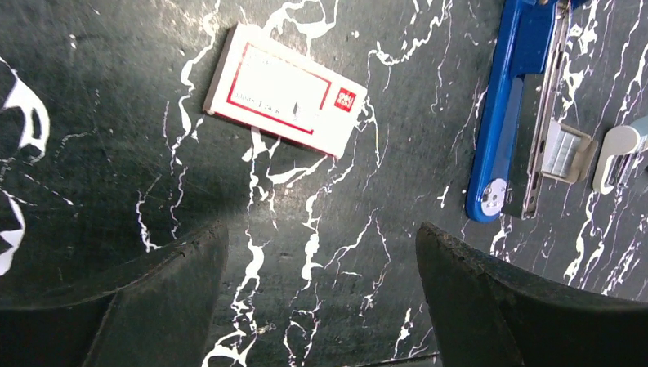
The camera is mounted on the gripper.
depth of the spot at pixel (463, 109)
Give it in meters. around 0.231 meters
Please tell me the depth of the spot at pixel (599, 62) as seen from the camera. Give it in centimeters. around 28.6 centimeters
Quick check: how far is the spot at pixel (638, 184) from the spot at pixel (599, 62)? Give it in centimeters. around 18.1 centimeters
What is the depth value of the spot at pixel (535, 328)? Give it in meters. around 0.064 meters
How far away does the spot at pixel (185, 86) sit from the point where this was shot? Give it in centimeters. around 15.2 centimeters
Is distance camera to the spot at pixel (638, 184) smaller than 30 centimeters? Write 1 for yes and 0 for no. 0
